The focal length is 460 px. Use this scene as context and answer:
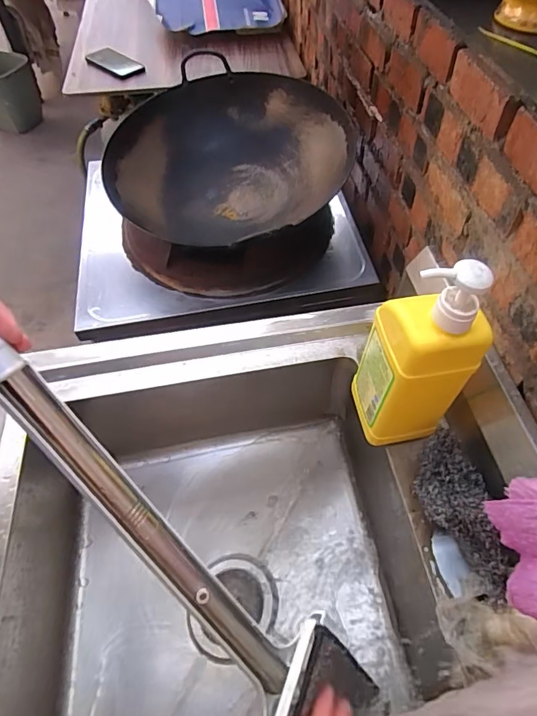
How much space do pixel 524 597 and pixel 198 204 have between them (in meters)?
0.761

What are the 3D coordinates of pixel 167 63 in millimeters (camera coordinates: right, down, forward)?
(-299, -892, 1292)

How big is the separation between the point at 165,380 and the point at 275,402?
173mm

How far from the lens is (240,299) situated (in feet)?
2.647

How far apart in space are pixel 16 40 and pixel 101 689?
2.521 metres

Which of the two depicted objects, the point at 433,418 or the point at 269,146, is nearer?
the point at 433,418

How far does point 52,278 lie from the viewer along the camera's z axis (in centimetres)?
198.1

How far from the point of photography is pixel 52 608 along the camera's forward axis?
0.661m

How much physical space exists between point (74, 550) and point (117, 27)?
4.799 ft

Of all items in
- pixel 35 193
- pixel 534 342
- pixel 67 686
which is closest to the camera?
pixel 534 342

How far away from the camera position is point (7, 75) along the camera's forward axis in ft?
6.510

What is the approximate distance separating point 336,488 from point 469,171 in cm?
50.4

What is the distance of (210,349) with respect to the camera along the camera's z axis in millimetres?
641

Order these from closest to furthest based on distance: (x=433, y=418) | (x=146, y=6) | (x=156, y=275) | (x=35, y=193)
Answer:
(x=433, y=418) < (x=156, y=275) < (x=146, y=6) < (x=35, y=193)

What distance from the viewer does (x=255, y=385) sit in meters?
0.663

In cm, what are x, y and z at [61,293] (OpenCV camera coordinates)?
(-82.2, -28.6, 195.2)

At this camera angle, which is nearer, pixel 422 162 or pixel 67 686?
pixel 422 162

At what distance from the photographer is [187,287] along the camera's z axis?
0.809m

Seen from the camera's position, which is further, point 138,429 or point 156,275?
point 156,275

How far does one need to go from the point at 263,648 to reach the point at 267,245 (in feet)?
1.946

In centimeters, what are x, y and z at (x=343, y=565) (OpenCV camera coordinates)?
(11.1, 27.7, 70.3)

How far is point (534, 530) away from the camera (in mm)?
355

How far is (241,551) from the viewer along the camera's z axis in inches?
28.42
